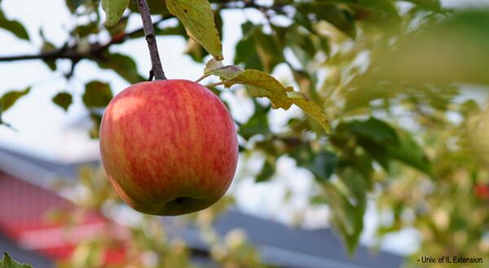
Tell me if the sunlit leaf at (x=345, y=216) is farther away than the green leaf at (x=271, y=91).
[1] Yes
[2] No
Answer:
[1]
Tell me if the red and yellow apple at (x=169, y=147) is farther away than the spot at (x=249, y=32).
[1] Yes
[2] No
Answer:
[2]
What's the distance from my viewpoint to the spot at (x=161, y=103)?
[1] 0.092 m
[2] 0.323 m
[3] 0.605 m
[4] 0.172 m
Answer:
[3]
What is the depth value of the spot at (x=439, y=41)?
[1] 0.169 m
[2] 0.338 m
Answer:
[2]
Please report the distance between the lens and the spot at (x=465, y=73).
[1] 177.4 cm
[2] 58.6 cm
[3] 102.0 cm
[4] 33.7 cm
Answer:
[4]
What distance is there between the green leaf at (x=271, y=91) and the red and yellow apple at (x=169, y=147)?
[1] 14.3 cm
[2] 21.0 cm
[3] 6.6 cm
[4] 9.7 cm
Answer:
[3]
